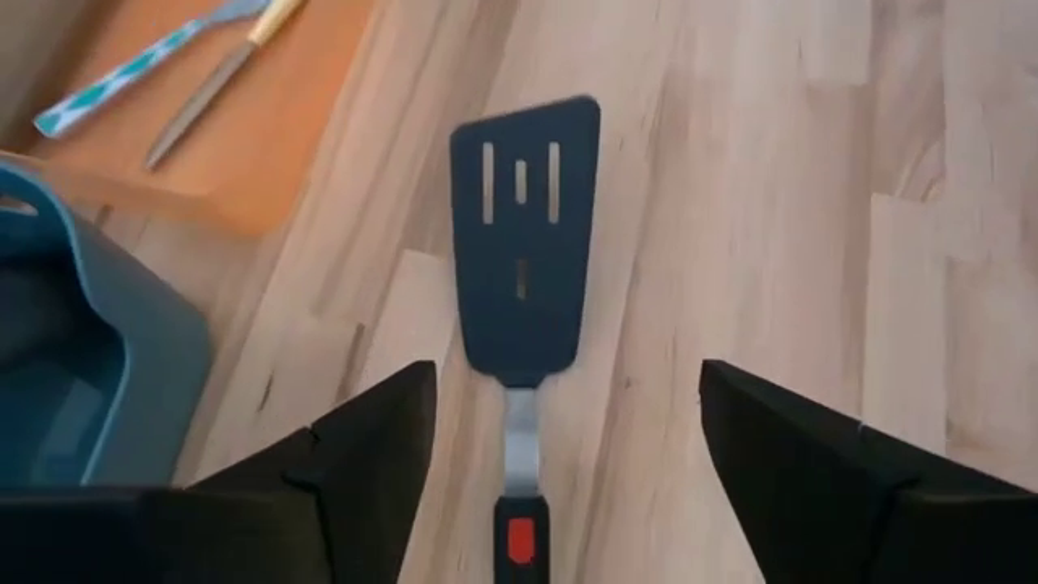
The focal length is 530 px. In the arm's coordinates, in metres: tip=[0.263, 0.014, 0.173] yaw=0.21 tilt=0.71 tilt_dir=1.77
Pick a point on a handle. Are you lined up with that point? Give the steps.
Handle: pixel (521, 511)
Spot straight below the gripper: (541, 454)
Gap right in the image ≈ -0.010 m
Gap up in the image ≈ -0.029 m
Image right, in the arm's axes = (cos(yaw), sin(yaw)) = (cos(0.21), sin(0.21)) = (0.978, 0.208)
Image up, in the arm's axes = (-sin(yaw), cos(yaw)) = (-0.208, 0.978)
Move = gap right × image right + gap up × image up = -0.010 × (0.978, 0.208) + (-0.029) × (-0.208, 0.978) = (-0.004, -0.030) m
Goal = tip + move = (0.263, 0.014) + (-0.004, -0.030) = (0.259, -0.016) m
Distance to move = √((-0.004)² + (-0.030)²) = 0.030 m
Lined up (within 0.02 m)? 0.030 ≥ 0.02, so no
